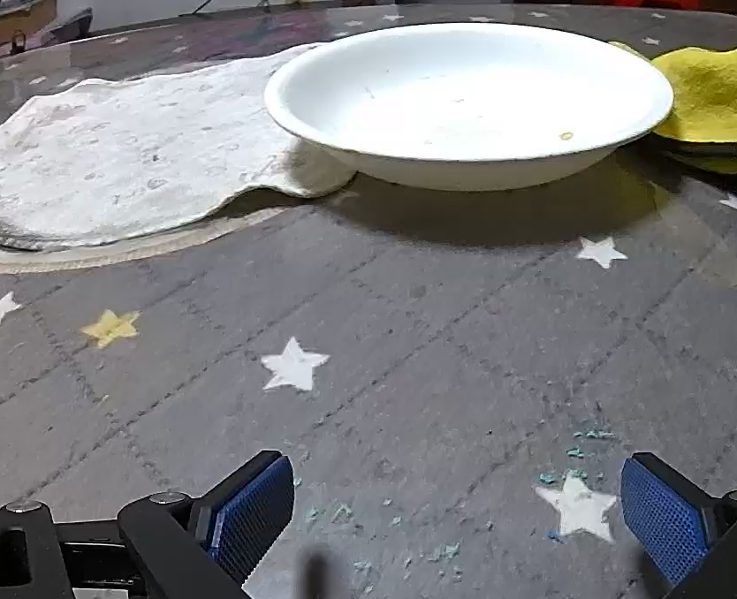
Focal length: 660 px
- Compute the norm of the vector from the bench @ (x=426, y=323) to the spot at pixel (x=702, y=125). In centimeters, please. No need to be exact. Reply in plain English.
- ~20 cm
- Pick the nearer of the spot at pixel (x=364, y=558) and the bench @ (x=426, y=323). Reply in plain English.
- The spot at pixel (x=364, y=558), it seems.
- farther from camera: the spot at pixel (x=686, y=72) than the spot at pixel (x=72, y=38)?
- no
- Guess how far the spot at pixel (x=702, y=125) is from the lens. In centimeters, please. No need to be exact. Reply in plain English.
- Roughly 32 cm.
